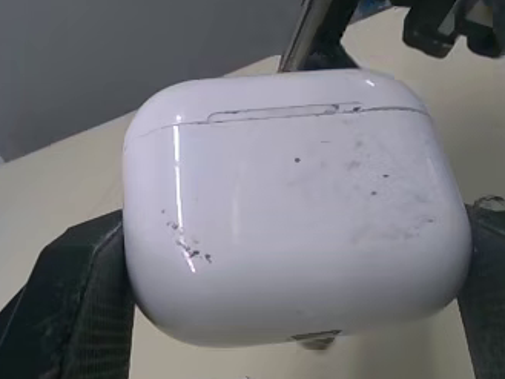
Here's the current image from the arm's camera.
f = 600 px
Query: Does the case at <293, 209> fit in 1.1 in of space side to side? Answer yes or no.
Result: No.
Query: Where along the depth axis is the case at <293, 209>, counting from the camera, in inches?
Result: 3 in.
